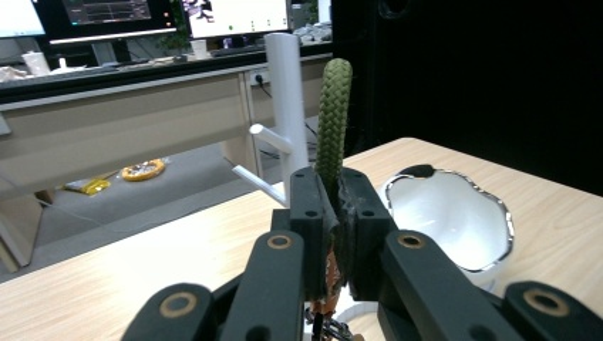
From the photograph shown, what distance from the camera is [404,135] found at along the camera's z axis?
1.451 metres

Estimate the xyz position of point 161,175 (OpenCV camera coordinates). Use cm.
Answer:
(-98.0, 3.4, 215.3)

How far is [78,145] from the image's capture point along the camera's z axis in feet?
4.407

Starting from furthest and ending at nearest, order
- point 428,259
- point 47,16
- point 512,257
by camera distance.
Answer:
point 47,16 > point 512,257 > point 428,259

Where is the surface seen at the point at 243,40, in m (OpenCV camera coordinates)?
(-0.377, -0.853, 2.015)

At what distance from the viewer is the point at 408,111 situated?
138.2 centimetres

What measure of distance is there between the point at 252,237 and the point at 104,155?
4.321ft

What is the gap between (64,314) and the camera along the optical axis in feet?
1.091

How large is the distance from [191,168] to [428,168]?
6.988ft

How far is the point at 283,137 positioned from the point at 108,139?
1.486 meters

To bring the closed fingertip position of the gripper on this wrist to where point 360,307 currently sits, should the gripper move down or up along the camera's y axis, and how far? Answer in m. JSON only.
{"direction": "down", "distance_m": 0.128}

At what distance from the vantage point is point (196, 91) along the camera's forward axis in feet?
5.112

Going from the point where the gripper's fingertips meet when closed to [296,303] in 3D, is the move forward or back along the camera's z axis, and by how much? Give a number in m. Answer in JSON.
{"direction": "back", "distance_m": 0.060}

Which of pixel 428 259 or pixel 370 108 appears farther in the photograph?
pixel 370 108

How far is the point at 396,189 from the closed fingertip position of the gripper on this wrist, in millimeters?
226

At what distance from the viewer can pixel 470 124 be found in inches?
44.84

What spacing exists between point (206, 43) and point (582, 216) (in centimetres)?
194.4

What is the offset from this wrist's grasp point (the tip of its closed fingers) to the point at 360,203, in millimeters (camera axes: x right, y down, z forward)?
(7, 2, -28)

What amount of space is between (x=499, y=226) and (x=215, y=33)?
75.56 inches

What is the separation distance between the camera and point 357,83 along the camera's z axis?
4.789ft

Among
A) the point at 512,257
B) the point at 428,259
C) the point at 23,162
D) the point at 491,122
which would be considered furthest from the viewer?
the point at 23,162

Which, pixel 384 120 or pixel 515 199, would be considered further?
pixel 384 120

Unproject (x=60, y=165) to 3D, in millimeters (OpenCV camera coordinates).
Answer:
(-1053, -22, 1336)

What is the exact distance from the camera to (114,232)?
1.591 metres

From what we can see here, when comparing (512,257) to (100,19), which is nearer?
(512,257)

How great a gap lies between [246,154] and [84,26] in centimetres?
103.7

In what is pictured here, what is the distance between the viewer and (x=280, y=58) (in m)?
0.187
